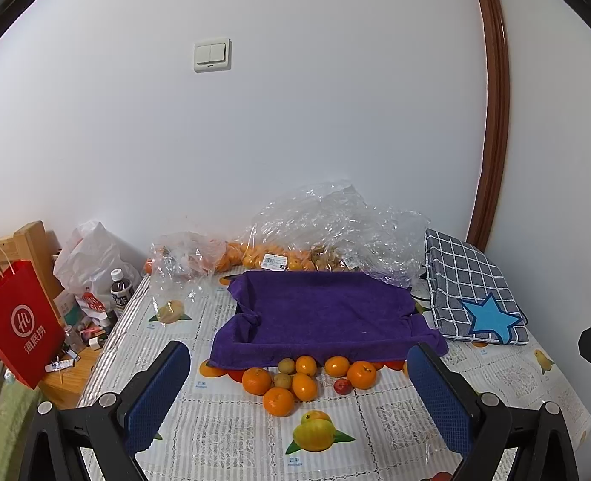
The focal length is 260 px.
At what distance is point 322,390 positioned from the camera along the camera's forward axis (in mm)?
325

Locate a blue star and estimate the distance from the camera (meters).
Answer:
(492,319), 0.416 meters

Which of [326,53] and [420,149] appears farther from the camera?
[420,149]

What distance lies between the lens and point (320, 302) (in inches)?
19.95

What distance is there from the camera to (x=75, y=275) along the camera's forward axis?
0.480 m

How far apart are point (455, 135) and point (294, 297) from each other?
2.107 feet

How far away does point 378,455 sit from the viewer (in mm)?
225

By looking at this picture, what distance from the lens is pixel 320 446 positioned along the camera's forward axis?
0.242 m

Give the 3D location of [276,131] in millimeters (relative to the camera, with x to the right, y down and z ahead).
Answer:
(-46, -264, 596)

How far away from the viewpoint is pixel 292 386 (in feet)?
1.029

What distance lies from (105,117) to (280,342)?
28.30 inches

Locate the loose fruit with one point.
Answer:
[303,378]

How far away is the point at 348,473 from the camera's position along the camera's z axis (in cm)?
20.6

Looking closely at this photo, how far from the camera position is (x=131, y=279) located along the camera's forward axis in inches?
23.35

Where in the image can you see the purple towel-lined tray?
[325, 314]

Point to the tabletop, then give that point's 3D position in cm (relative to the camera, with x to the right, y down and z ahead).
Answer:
(388, 459), at (11.4, 25.9, 21.7)

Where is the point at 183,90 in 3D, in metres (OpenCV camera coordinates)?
(-0.271, -0.375, 0.526)

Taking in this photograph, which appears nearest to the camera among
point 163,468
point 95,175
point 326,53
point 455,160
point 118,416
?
point 118,416

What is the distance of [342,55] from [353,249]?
1.594 ft

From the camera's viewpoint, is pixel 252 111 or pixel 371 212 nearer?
pixel 252 111

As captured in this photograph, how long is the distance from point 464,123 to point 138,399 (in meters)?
0.870
